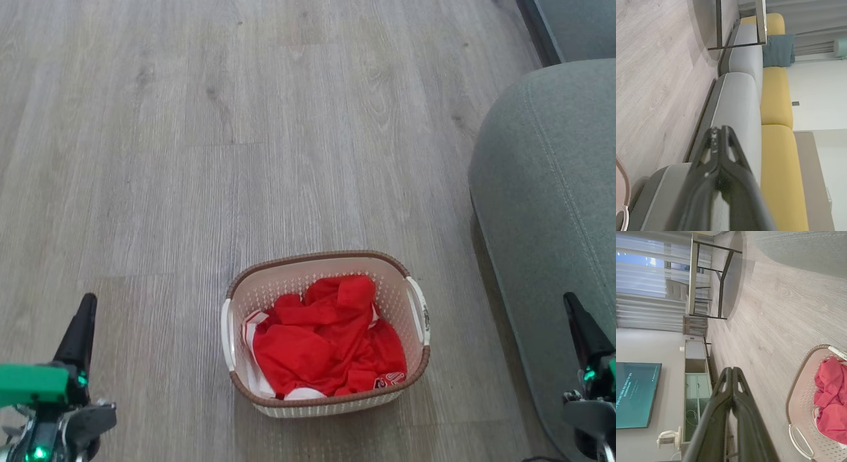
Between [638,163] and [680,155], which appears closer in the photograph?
[638,163]

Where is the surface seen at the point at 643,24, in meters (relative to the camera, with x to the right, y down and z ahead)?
(-0.353, -0.366, 0.874)

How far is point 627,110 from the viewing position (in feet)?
2.507

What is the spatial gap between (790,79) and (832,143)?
1.293m

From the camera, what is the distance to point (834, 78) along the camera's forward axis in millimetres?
3606

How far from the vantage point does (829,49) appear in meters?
4.100

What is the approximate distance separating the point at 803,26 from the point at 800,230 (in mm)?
3426

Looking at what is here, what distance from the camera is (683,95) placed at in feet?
4.069

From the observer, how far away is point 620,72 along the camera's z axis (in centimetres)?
73.1

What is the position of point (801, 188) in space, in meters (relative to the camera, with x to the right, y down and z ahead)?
(0.517, 0.542, 1.733)

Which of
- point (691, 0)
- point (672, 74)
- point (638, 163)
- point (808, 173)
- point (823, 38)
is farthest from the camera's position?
point (823, 38)

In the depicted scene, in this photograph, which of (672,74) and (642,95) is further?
(672,74)

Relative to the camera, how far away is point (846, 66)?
3.866 m

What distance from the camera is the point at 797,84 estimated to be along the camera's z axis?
3.596 metres

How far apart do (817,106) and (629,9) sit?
2.796m

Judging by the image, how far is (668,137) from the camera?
1.047 m

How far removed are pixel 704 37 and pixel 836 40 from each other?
3133 millimetres

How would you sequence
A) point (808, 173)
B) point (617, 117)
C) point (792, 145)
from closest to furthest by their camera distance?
point (617, 117) < point (792, 145) < point (808, 173)

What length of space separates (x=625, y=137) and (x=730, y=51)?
160.3 centimetres

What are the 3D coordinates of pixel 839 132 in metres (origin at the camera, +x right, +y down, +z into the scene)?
(1.306, 0.207, 2.794)

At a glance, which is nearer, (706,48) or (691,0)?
(691,0)

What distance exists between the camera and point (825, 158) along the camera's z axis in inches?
112.22

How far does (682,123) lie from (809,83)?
2.853 meters
